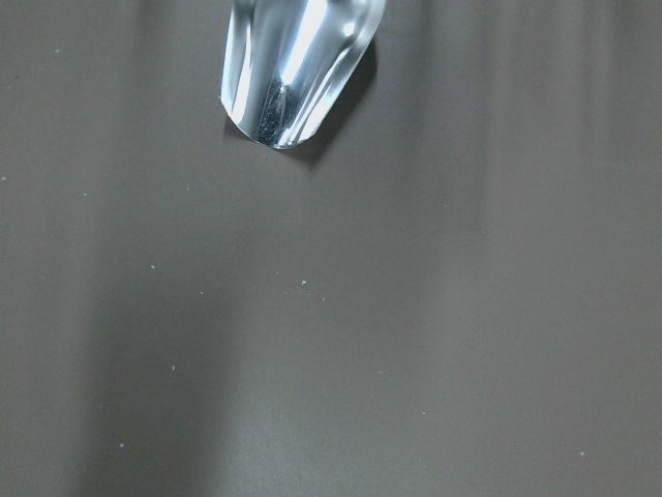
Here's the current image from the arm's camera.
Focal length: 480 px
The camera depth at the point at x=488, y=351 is 33 centimetres.
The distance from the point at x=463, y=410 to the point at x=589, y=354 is 10 centimetres.
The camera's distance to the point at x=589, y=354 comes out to 34 centimetres.
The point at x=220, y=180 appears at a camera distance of 33 centimetres.
